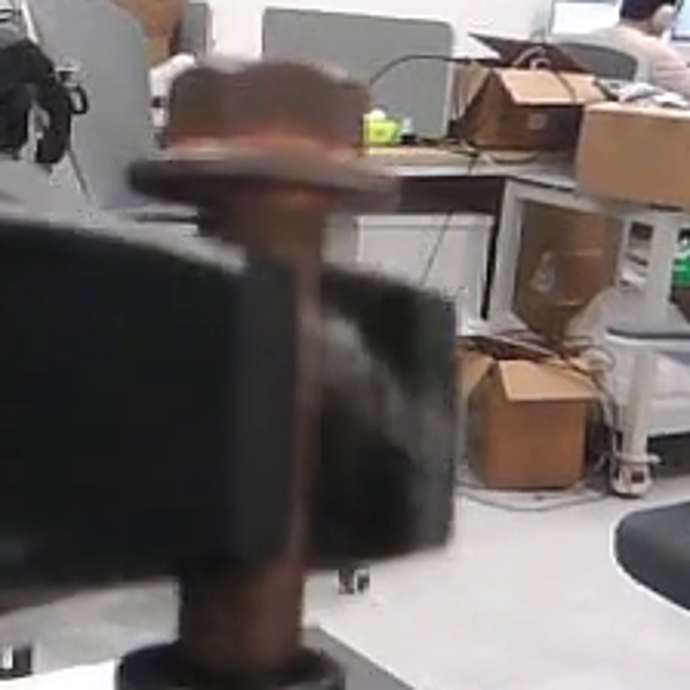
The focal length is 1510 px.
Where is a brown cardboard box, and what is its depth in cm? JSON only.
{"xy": [525, 401], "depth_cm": 346.2}
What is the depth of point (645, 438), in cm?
359.9
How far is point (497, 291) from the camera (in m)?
3.895
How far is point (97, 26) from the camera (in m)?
2.744
